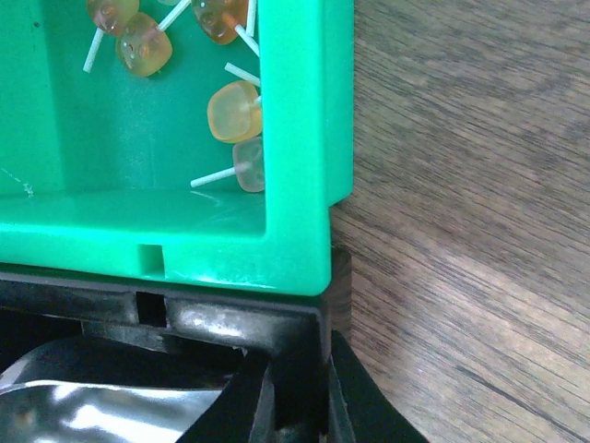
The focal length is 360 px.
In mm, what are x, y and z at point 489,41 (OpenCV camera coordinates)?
(61, -55, 110)

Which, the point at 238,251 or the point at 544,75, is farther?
the point at 544,75

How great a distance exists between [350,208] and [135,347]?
86 mm

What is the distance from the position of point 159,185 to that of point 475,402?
0.152m

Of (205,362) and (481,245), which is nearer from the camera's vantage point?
(205,362)

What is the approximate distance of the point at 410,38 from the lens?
11.8cm

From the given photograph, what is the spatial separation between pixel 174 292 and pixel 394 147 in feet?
0.285

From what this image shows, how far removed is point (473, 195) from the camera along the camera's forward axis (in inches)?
4.66

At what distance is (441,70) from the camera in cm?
11.6

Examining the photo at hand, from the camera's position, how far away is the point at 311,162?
71 millimetres

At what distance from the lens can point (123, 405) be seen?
9.8 centimetres

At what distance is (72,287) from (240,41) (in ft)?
0.343

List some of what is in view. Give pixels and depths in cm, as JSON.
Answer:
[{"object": "bench", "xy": [461, 185], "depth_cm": 11.9}, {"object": "black bin", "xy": [230, 318], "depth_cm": 7.9}, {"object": "green bin", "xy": [295, 138], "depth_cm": 7.1}, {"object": "candies", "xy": [232, 111], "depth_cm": 13.4}]

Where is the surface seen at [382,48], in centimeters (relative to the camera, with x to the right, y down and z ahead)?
(3.0, -5.9, 12.2)

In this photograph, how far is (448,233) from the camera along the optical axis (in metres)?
0.123

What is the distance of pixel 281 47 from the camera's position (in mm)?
69

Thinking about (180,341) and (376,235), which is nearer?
(180,341)

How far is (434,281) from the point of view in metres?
0.127
